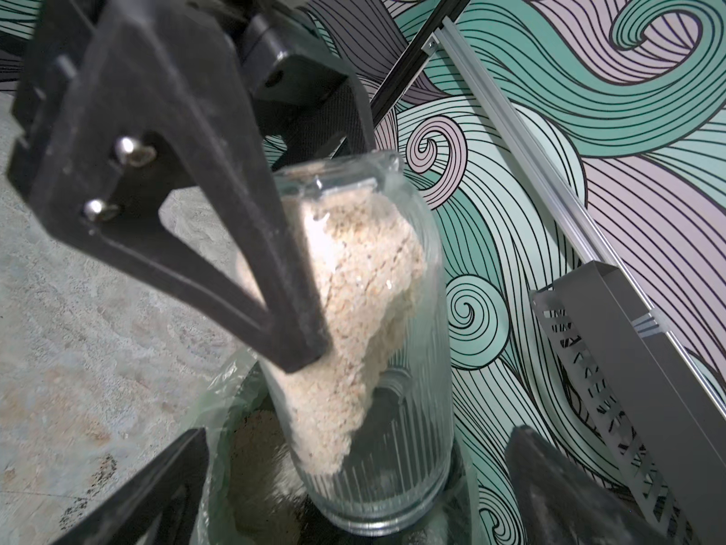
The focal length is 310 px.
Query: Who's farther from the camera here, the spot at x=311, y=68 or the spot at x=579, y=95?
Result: the spot at x=579, y=95
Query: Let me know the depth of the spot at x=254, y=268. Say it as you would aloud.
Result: seven centimetres
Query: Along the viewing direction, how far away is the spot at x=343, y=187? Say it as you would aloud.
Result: eight centimetres
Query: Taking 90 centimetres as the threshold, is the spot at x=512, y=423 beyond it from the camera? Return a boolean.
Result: false
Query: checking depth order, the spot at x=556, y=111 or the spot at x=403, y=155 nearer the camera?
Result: the spot at x=556, y=111
